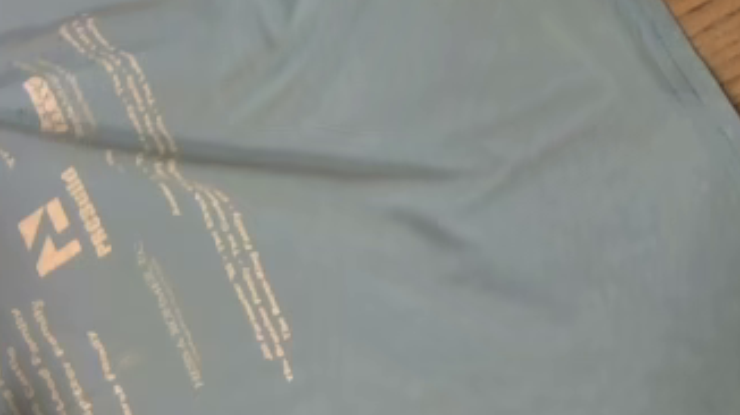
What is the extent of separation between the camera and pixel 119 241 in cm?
45.2

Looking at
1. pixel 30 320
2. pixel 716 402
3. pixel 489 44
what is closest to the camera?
pixel 716 402

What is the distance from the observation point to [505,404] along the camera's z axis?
1.086 feet

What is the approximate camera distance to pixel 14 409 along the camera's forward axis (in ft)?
1.685

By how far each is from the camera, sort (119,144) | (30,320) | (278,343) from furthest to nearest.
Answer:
(30,320), (119,144), (278,343)

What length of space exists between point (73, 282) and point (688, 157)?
1.195 ft

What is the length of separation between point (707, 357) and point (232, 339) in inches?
9.75

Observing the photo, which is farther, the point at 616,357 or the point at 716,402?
the point at 616,357

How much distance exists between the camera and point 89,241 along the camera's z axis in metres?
0.465

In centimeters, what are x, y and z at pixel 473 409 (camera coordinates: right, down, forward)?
(4.9, 9.5, 34.0)

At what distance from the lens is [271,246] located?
395 mm

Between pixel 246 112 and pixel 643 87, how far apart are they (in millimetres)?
204

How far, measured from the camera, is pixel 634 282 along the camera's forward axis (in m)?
0.296

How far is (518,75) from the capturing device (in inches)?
12.50

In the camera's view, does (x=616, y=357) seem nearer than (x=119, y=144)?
Yes

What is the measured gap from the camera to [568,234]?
0.310 metres

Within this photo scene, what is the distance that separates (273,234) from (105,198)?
0.120m

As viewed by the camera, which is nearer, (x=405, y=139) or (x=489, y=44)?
(x=489, y=44)

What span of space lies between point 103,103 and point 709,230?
1.109ft

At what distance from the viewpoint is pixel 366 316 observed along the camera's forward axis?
368 millimetres

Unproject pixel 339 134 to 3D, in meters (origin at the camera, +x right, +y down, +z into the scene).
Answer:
(-0.013, -0.035, 0.369)

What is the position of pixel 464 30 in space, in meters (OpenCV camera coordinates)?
(0.043, -0.079, 0.330)

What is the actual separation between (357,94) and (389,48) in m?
0.027
